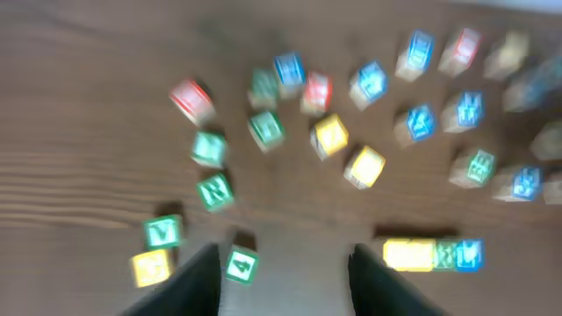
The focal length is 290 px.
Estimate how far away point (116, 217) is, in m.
0.31
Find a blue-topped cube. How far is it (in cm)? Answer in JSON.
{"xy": [469, 263], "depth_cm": 32.7}
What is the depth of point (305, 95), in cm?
33.7
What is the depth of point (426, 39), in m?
0.41
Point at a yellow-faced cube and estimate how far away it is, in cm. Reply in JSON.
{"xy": [151, 262], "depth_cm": 28.0}
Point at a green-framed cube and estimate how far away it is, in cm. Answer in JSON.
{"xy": [213, 188], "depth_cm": 30.2}
